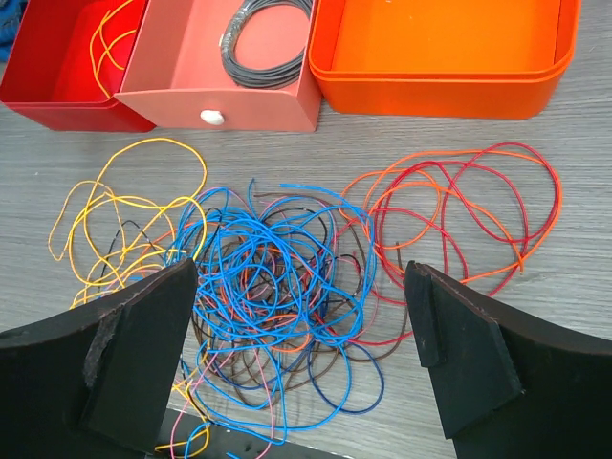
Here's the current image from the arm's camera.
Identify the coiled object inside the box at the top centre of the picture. A coil of grey cord
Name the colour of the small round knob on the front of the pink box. The knob is white.
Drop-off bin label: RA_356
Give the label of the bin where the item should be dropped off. RA_356
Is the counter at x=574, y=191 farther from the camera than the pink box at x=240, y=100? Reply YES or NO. NO.
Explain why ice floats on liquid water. Ice floats because it is less dense than liquid water.
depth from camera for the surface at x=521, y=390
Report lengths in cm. 7.3 cm.
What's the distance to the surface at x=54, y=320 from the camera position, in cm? 8.6 cm.
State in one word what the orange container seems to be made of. Plastic
